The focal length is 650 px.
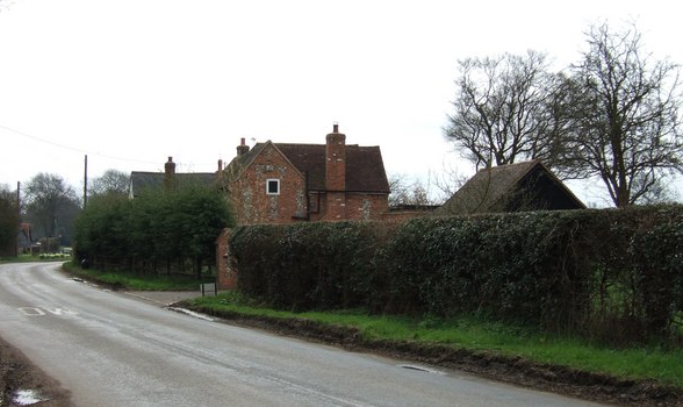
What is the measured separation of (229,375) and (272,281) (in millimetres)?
10539

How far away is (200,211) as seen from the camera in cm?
3191

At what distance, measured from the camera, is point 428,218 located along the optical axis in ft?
50.2

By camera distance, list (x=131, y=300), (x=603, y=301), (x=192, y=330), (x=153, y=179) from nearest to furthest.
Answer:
(x=603, y=301) < (x=192, y=330) < (x=131, y=300) < (x=153, y=179)

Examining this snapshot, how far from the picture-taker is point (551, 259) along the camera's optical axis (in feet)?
39.1

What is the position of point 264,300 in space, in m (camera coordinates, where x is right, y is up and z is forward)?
(-2.51, -3.15, 21.29)

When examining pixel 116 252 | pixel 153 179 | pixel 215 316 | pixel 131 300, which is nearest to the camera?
pixel 215 316

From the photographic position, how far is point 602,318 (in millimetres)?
10892

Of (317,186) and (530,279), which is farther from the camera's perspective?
(317,186)

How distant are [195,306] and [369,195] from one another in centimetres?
2345

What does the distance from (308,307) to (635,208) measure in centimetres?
1086

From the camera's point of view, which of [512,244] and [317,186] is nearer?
[512,244]

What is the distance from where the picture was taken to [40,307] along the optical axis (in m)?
22.4

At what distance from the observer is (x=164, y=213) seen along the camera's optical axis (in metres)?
34.0

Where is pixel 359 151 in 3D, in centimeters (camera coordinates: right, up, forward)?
(136, 389, 4918)

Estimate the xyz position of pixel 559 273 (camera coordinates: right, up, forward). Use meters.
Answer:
(3.94, -1.27, 11.81)

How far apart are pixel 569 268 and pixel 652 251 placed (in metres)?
1.87

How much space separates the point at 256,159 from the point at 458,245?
3141 centimetres

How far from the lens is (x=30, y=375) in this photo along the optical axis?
34.7 feet

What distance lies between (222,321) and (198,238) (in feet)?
40.9

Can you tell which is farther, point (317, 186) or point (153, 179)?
point (153, 179)

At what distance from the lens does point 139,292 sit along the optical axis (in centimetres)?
3093

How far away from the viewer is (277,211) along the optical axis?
44.2 m
